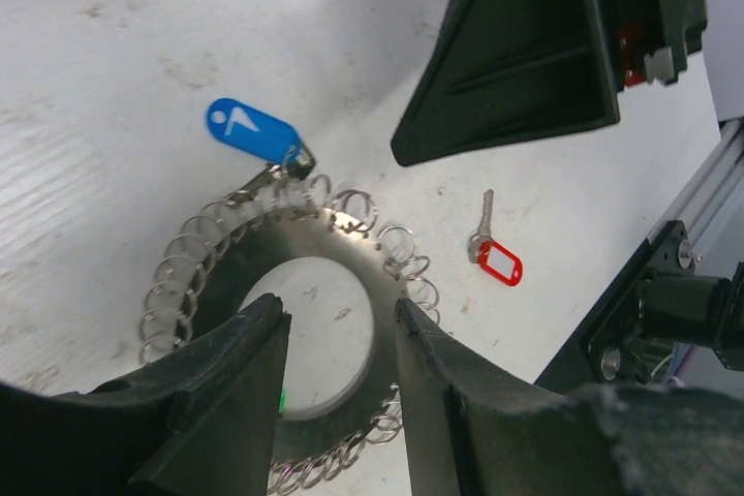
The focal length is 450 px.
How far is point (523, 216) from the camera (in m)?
0.33
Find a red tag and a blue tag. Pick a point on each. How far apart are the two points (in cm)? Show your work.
Red tag: at (499, 262), depth ≈ 31.9 cm
Blue tag: at (244, 128), depth ≈ 21.7 cm
Gap across the image ≈ 17.1 cm
Depth gap = 31.9 - 21.7 = 10.2 cm
Straight-line distance = √(gap across the image² + depth gap²) = √(17.1² + 10.2²) = 19.9 cm
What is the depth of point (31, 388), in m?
0.18
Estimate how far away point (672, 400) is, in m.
0.03
